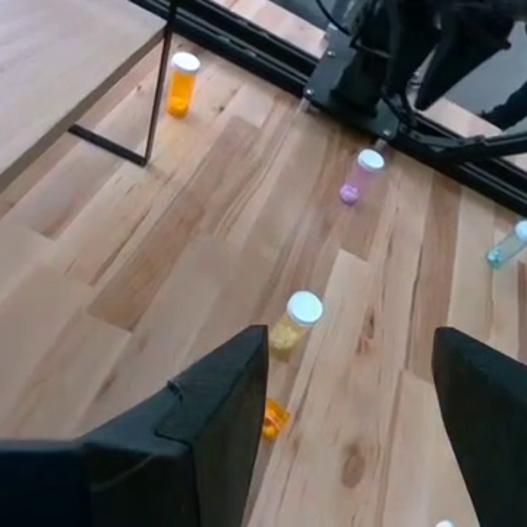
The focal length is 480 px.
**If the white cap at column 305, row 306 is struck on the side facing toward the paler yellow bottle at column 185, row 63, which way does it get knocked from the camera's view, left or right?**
right

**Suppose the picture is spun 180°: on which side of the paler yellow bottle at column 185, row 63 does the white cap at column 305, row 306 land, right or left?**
left

